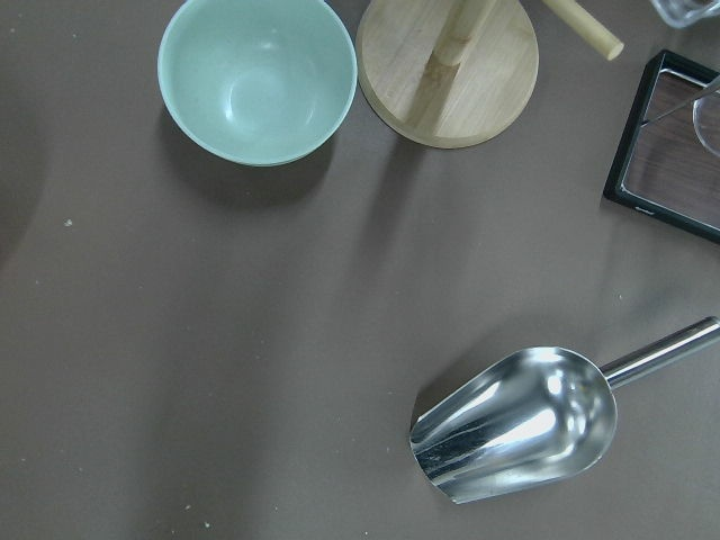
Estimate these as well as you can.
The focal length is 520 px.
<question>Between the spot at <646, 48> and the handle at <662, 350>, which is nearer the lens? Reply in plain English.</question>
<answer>The handle at <662, 350>, I think.</answer>
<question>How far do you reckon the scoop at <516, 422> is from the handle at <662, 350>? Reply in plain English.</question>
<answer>It comes to 11.5 cm.</answer>
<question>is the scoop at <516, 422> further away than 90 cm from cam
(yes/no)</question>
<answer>no</answer>
